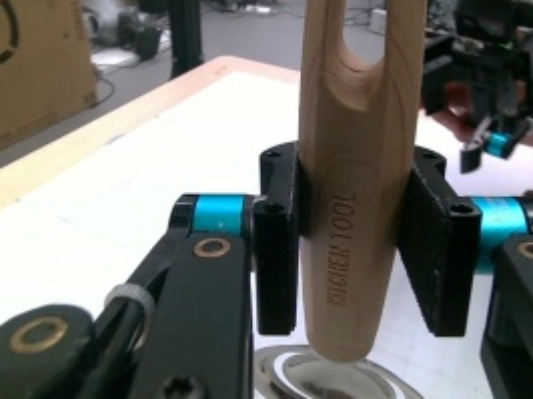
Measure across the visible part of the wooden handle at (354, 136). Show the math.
True span ~ 2.3 cm
Endpoints: (299, 133), (413, 141)
Span in pixels = sqrt((413 - 299)**2 + (141 - 133)**2) = 114 px
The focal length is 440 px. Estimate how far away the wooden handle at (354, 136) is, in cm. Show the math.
Distance from the camera = focal length * true span / span in pixels = 440 * 2.3 / 114 = 8.9 cm
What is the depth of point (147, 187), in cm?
44.9
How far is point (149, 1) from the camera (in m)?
3.090
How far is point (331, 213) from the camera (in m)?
0.093
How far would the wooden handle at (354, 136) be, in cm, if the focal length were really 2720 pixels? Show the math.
Distance from the camera = focal length * true span / span in pixels = 2720 * 2.3 / 114 = 54.9 cm
